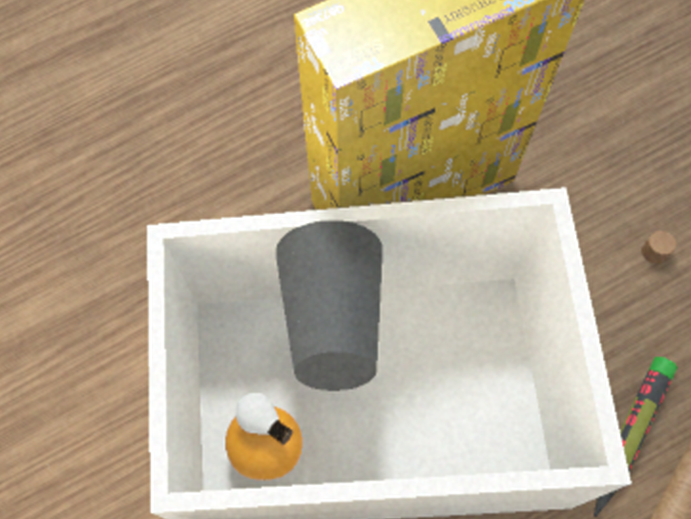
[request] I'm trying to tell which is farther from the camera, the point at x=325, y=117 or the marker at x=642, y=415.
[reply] the marker at x=642, y=415
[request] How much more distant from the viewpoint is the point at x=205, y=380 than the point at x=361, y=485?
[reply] 191 mm
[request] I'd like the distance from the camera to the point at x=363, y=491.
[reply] 603 mm
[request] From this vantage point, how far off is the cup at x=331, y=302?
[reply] 630 mm
